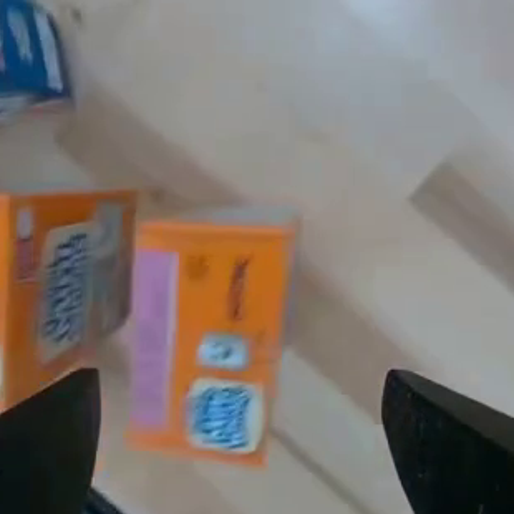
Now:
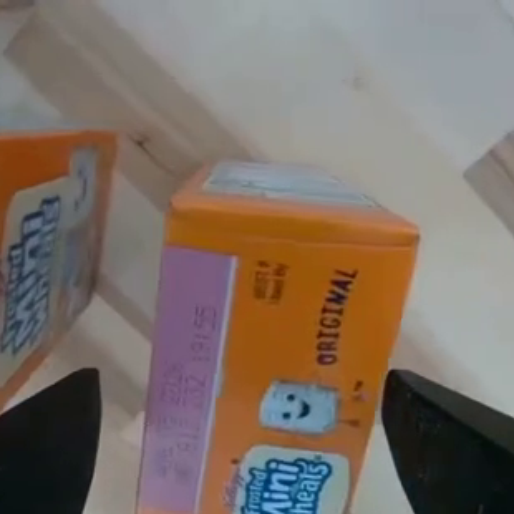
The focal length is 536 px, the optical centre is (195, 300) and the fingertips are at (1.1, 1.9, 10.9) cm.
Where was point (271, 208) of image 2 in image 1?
[198, 221]
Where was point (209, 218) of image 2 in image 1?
[160, 229]
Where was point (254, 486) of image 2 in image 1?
[199, 409]
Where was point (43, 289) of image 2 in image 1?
[77, 300]
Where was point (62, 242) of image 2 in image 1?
[91, 268]
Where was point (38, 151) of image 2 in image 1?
[68, 203]
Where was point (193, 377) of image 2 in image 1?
[156, 333]
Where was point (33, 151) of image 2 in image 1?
[64, 203]
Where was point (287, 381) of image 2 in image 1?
[214, 333]
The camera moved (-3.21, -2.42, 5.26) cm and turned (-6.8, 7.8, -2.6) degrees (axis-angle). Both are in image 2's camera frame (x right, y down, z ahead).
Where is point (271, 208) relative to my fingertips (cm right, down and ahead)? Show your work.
Same point in image 1: (198, 221)
Lens distortion: small
With the camera's turn undone = (198, 221) rotated by (6.8, -7.8, 2.6) degrees = (129, 152)
Parallax in x = 129 − 271 = -142 px
Pixels from centre = 129 − 195 = -66 px
Depth = (focal length × move right − pixels from centre × move ahead) / parallax = (536 × (-3.21) − (-66) × 5.26) / (-142) = (-1720.56 − (-347.16)) / (-142) = -1373.4 / (-142) = 9.7 cm
Right of the camera = (x − centre x) × depth / focal length = (271 − 195) × 9.7 / 536 = 1.4 cm
Down from the camera = (y − centre y) × depth / focal length = (208 − 300) × 9.7 / 536 = -1.7 cm
From the fingertips = (right, down, depth) − fingertips = (1.4, -1.7, 9.7) − (1.1, 1.9, 10.9) = (0.3, -3.6, -1.2) cm
Would the fingertips close on that exact spot? no
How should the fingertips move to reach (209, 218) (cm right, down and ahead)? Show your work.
Same point in image 1: (160, 229)
Lens distortion: small
With the camera's turn undone = (160, 229) rotated by (6.8, -7.8, 2.6) degrees = (89, 158)
Parallax in x = 89 − 209 = -120 px
Pixels from centre = 89 − 195 = -106 px
Depth = (focal length × move right − pixels from centre × move ahead) / parallax = (536 × (-3.21) − (-106) × 5.26) / (-120) = (-1720.56 − (-557.56)) / (-120) = -1163 / (-120) = 9.7 cm
Right of the camera = (x − centre x) × depth / focal length = (209 − 195) × 9.7 / 536 = 0.3 cm
Down from the camera = (y − centre y) × depth / focal length = (218 − 300) × 9.7 / 536 = -1.5 cm
From the fingertips = (right, down, depth) − fingertips = (0.3, -1.5, 9.7) − (1.1, 1.9, 10.9) = (-0.8, -3.4, -1.2) cm
Would the fingertips close on that exact spot? no
